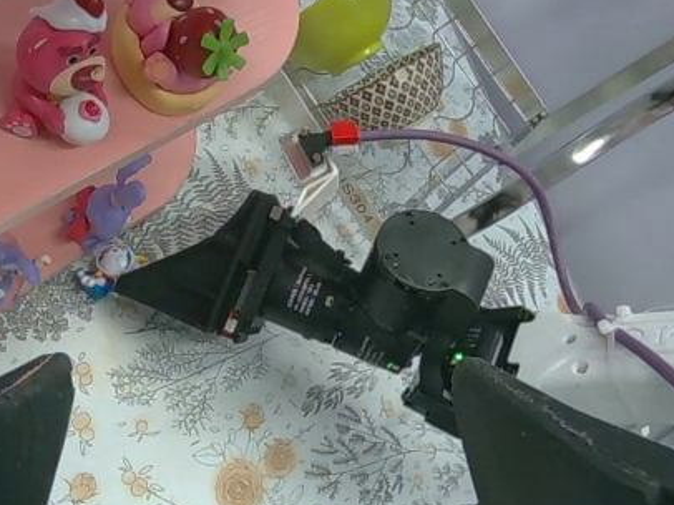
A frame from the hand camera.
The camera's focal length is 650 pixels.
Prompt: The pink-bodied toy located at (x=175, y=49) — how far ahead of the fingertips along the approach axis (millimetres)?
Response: Still 186 mm.

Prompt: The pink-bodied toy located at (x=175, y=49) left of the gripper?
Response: yes

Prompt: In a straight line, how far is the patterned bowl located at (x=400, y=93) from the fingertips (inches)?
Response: I'd put it at 17.4 in.

